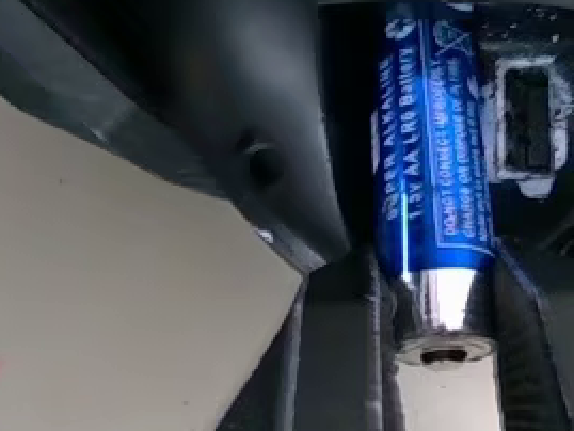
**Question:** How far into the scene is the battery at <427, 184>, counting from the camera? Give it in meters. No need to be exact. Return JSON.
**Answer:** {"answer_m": 0.10}

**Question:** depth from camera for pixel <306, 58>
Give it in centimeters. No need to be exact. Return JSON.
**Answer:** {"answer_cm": 11}

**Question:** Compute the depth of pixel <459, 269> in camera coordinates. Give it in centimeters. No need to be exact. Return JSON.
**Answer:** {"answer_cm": 10}

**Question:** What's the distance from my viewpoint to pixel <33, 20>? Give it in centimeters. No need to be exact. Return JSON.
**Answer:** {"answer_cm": 12}

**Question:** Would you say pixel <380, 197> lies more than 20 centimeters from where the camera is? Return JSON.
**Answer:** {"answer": false}

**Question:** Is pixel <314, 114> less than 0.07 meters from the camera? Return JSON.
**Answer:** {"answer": false}

